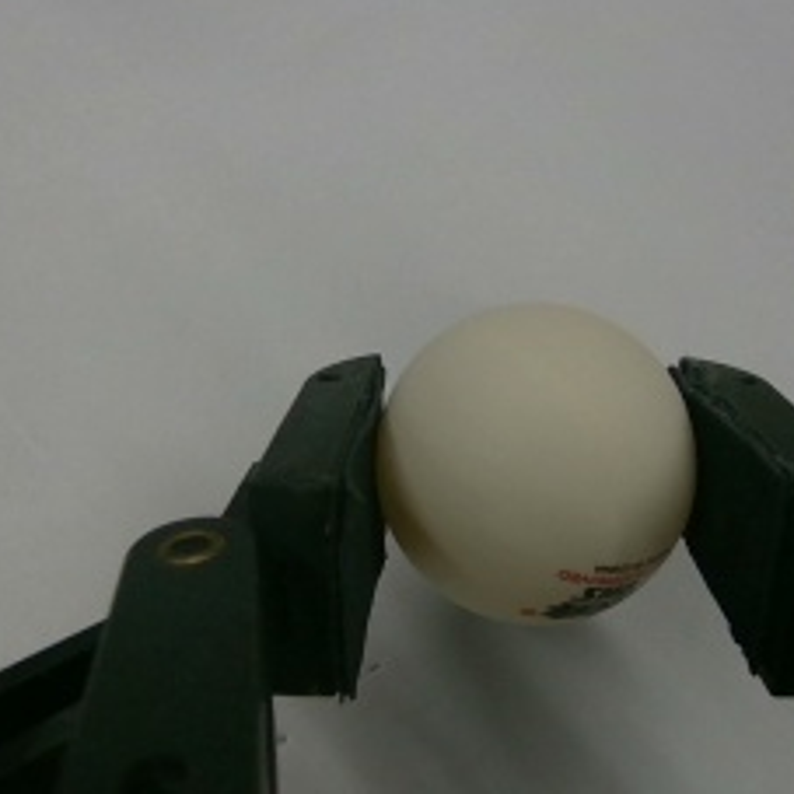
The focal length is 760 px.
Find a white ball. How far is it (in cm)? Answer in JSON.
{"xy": [533, 459], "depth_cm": 7.4}
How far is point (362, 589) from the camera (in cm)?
8.0
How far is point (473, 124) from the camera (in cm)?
18.0
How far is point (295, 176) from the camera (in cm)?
16.5
